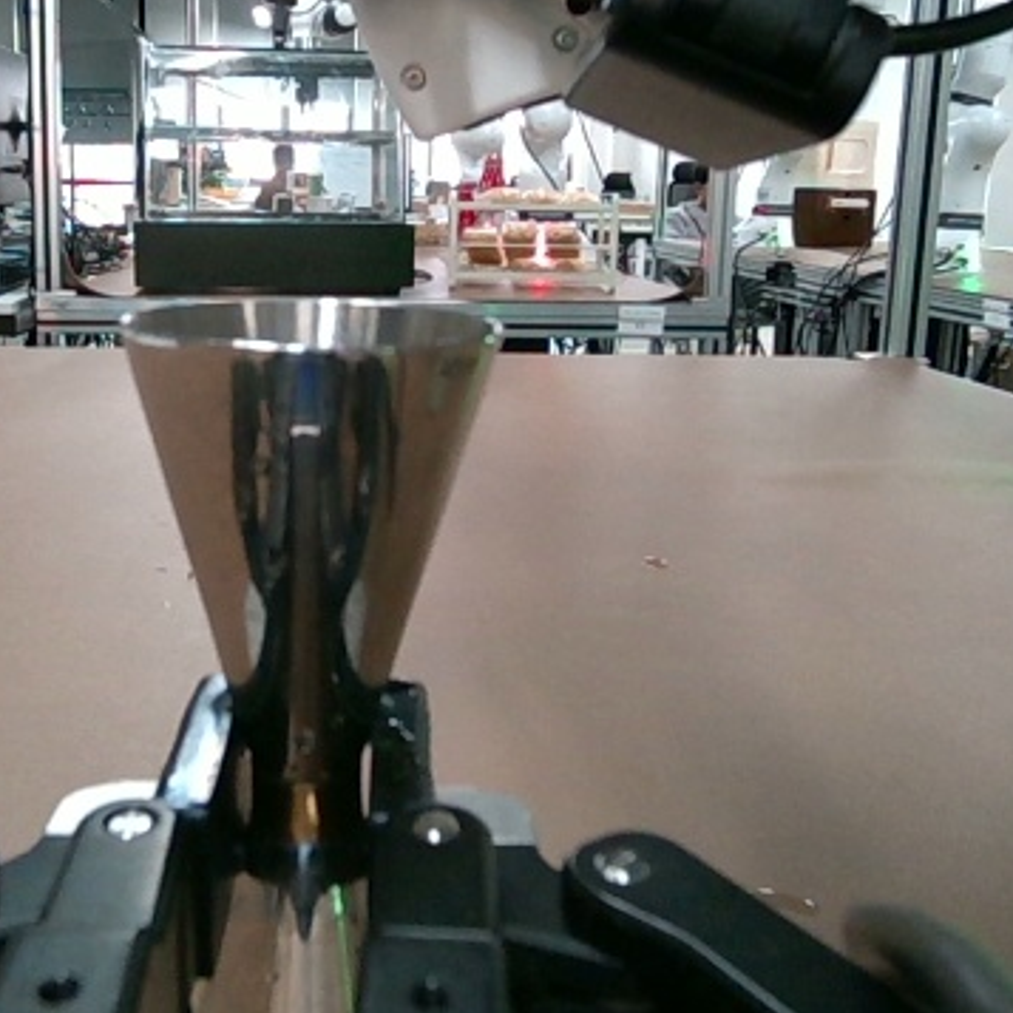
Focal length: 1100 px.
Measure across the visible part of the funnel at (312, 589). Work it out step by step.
True span ≈ 7.6 cm
Edge pixels: (312, 302), (312, 898)
Span in pixels = 898 - 302 = 596 px
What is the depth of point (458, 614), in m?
0.506
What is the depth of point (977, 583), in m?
0.556
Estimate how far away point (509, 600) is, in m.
0.523
